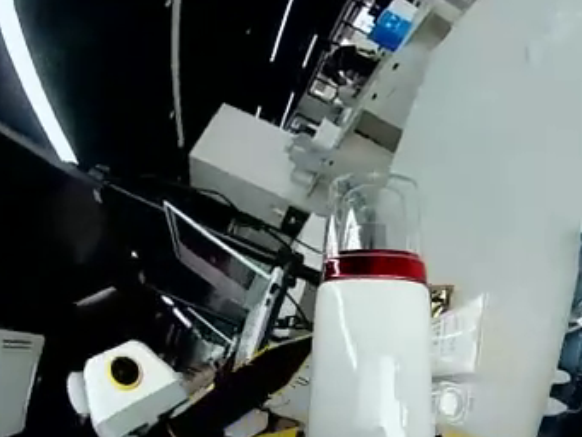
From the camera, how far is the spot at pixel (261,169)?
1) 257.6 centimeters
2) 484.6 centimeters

2

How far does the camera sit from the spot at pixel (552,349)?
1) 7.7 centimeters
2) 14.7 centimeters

2

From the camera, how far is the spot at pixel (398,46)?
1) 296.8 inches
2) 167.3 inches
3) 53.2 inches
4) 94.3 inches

4

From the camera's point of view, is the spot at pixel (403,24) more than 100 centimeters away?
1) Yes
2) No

1

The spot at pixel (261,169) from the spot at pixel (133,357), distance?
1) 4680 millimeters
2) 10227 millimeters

1

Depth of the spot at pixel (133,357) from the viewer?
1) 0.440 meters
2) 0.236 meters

2

